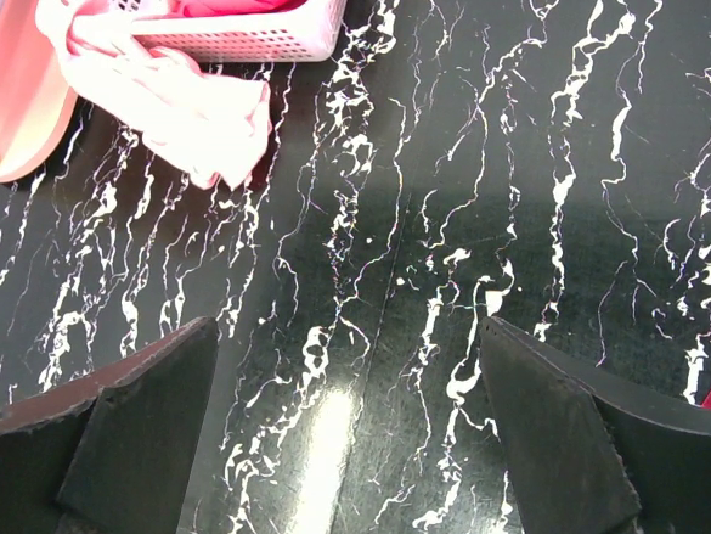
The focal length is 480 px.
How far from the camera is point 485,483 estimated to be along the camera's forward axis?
359 millimetres

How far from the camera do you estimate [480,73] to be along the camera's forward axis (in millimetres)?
444

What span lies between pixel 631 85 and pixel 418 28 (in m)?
0.20

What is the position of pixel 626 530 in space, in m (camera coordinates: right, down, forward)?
(0.042, 0.041, 0.073)

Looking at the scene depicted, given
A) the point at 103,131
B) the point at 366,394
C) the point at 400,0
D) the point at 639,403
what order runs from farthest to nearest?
the point at 103,131 > the point at 400,0 > the point at 366,394 > the point at 639,403

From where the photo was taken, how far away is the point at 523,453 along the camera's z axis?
11.5 centimetres

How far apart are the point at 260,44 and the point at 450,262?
0.917 ft

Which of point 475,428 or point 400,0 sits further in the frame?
point 400,0

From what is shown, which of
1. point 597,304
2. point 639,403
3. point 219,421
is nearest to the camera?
point 639,403

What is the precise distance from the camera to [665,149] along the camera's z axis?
37.9 cm

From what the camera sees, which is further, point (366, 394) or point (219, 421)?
point (219, 421)

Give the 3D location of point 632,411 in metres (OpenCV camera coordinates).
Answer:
(0.045, 0.023, 0.076)

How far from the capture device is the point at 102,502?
82 mm

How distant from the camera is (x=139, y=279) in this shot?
19.82 inches

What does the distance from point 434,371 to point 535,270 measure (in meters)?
0.12

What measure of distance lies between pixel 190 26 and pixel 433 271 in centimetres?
31.2

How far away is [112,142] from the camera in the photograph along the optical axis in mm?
566

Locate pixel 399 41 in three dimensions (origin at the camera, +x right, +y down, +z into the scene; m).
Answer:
(0.044, -0.227, 0.480)

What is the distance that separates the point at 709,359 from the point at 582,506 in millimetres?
327

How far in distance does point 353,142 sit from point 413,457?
29.1cm

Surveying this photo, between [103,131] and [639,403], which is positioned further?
[103,131]

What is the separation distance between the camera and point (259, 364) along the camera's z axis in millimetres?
438

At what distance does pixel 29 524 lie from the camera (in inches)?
2.57
